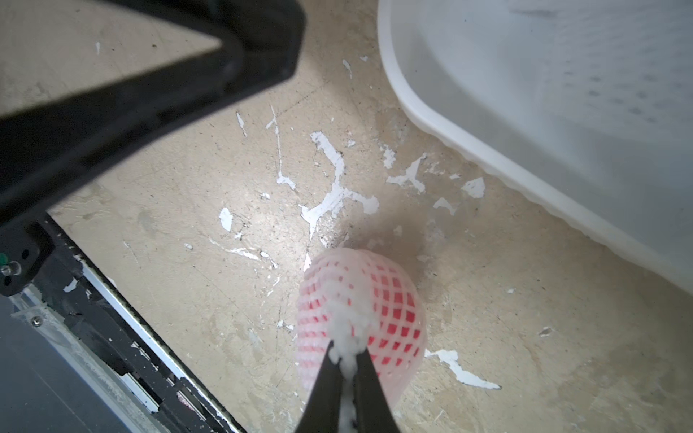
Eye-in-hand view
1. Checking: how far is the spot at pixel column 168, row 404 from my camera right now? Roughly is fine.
Roughly 23 centimeters.
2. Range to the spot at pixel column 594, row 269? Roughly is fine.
Roughly 17 centimeters.
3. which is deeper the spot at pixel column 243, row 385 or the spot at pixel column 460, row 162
The spot at pixel column 243, row 385.
